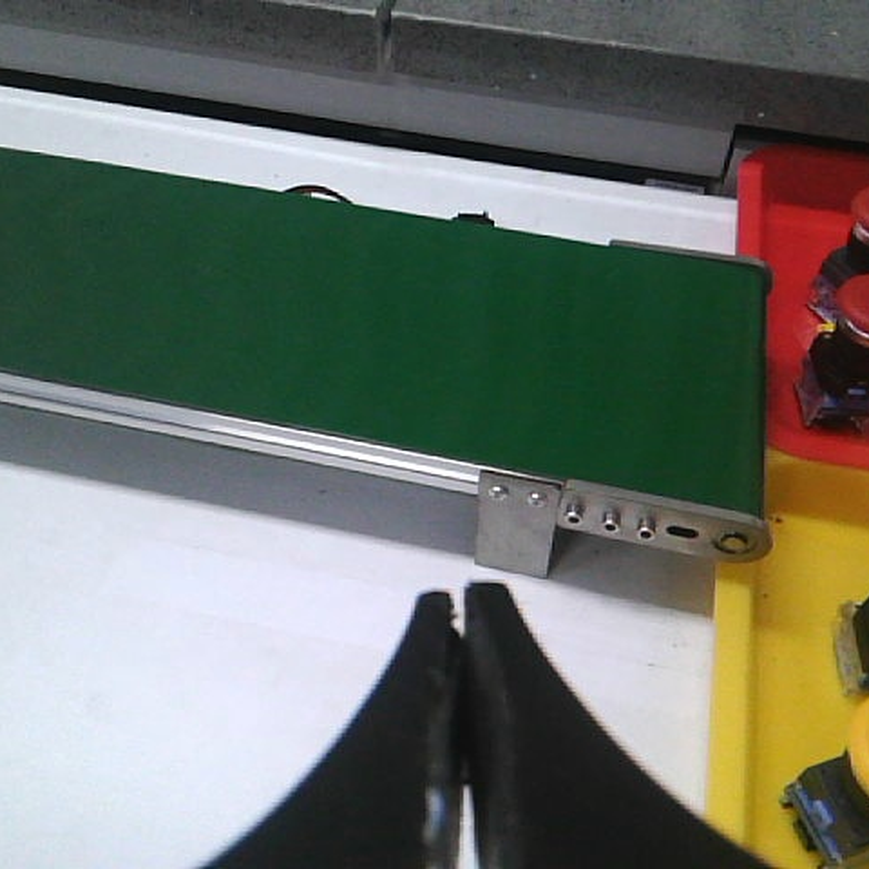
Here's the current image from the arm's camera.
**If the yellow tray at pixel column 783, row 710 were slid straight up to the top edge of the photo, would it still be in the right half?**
yes

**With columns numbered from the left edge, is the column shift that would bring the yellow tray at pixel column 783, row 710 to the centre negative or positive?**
negative

